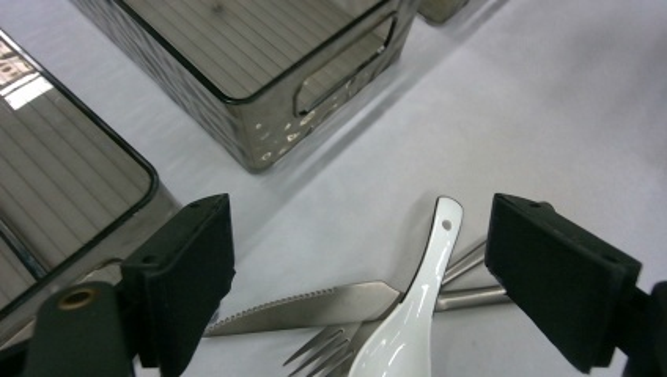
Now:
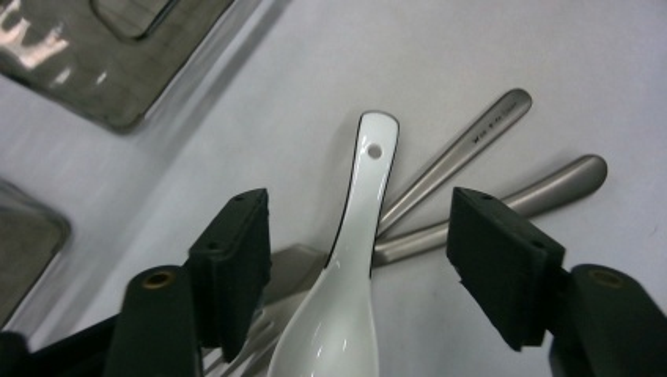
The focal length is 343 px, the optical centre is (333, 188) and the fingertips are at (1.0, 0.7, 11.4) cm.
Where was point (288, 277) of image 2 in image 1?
[369, 306]
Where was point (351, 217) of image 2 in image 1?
[426, 268]
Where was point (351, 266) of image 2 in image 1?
[419, 304]
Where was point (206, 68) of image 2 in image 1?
[323, 139]
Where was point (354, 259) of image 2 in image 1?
[422, 300]
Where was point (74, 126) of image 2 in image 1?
[219, 160]
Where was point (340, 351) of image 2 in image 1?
[401, 374]
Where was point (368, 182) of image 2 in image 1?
[440, 246]
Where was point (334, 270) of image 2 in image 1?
[406, 306]
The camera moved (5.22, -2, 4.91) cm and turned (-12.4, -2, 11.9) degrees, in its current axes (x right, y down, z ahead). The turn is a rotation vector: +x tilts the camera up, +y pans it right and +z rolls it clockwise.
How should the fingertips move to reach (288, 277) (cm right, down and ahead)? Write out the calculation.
Same point in image 1: (369, 306)
Lens distortion: small
Without the rotation = (369, 306) rotated by (12.4, 2, -11.9) degrees = (394, 218)
Parallax in x = 394 − 288 = 106 px
Pixels from centre = 394 − 333 = 61 px
Depth = (focal length × move right − pixels from centre × move ahead) ÷ parallax = (343 × 5.22 − 61 × 4.91) ÷ 106 = (1790.46 − 299.51) ÷ 106 = 1490.95 ÷ 106 = 14.1 cm
Right of the camera = (x − centre x) × depth ÷ focal length = (288 − 333) × 14.1 ÷ 343 = -1.8 cm
Down from the camera = (y − centre y) × depth ÷ focal length = (277 − 188) × 14.1 ÷ 343 = 3.7 cm
From the fingertips = (right, down, depth) − fingertips = (-1.8, 3.7, 14.1) − (1.0, 0.7, 11.4) = (-2.8, 3.0, 2.7) cm
Between the fingers? no
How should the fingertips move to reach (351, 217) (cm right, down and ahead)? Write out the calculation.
Same point in image 1: (426, 268)
Lens distortion: small
Without the rotation = (426, 268) rotated by (12.4, 2, -11.9) degrees = (444, 172)
Parallax in x = 444 − 351 = 93 px
Pixels from centre = 444 − 333 = 111 px
Depth = (focal length × move right − pixels from centre × move ahead) ÷ parallax = (343 × 5.22 − 111 × 4.91) ÷ 93 = (1790.46 − 545.01) ÷ 93 = 1245.45 ÷ 93 = 13.4 cm
Right of the camera = (x − centre x) × depth ÷ focal length = (351 − 333) × 13.4 ÷ 343 = 0.7 cm
Down from the camera = (y − centre y) × depth ÷ focal length = (217 − 188) × 13.4 ÷ 343 = 1.1 cm
From the fingertips = (right, down, depth) − fingertips = (0.7, 1.1, 13.4) − (1.0, 0.7, 11.4) = (-0.3, 0.4, 2.0) cm
Between the fingers? no
